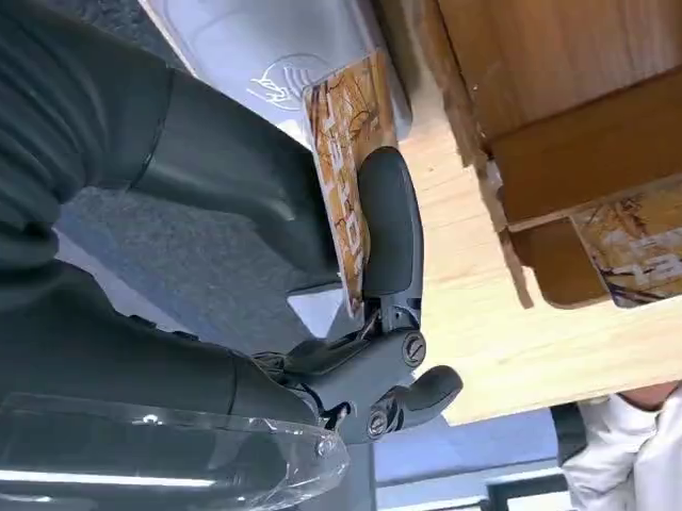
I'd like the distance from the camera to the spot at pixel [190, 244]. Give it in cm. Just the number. 142.6
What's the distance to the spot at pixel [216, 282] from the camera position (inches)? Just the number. 61.7
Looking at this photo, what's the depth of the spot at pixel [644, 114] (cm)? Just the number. 15.6
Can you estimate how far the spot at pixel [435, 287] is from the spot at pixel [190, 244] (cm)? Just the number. 117.9
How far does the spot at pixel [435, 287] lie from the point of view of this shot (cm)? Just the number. 37.4
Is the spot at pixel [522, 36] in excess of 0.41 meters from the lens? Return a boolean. False
